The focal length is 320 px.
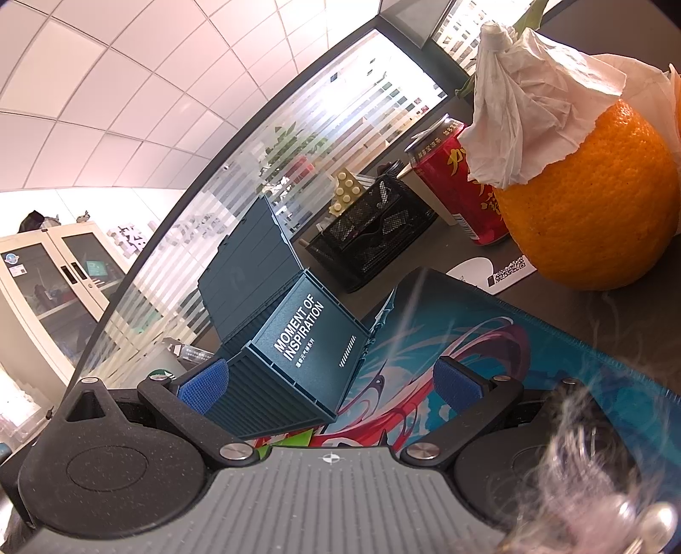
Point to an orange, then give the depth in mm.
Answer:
(591,204), 85 mm

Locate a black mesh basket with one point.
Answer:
(370, 229)

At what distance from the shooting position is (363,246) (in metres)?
0.51

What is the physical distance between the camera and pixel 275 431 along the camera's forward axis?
0.30 m

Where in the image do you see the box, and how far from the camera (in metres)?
(298, 341), 0.265 metres

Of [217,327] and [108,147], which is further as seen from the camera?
[108,147]

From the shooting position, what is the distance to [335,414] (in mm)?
250

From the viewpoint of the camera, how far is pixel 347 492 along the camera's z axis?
0.05m

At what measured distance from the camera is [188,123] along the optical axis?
2964 millimetres

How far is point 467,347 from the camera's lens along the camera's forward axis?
0.19 meters

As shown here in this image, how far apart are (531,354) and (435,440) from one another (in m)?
0.12

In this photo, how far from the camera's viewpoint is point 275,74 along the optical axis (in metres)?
3.47

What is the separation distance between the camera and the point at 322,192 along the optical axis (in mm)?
583

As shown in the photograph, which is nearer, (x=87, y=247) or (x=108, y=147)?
(x=87, y=247)

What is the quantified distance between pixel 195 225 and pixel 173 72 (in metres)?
2.58

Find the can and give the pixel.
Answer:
(456, 187)

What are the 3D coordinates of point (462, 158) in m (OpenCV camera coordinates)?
(0.109, -0.103, 0.233)

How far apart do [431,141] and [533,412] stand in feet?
0.75

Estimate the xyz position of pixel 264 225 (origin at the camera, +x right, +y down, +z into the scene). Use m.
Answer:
(-0.072, -0.063, 0.338)

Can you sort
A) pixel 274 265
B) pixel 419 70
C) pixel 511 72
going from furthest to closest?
pixel 419 70
pixel 274 265
pixel 511 72

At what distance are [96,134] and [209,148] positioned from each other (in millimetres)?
1955
